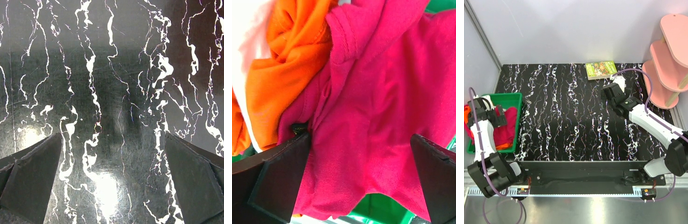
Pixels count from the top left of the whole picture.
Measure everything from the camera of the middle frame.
**In this wrist-cam shot, is the orange shirt at column 292, row 60 on the left or the right side of the fingers?**
Left

**How far must I push the gripper forward so the fingertips line up with the orange shirt at column 292, row 60?**
About 0.012 meters

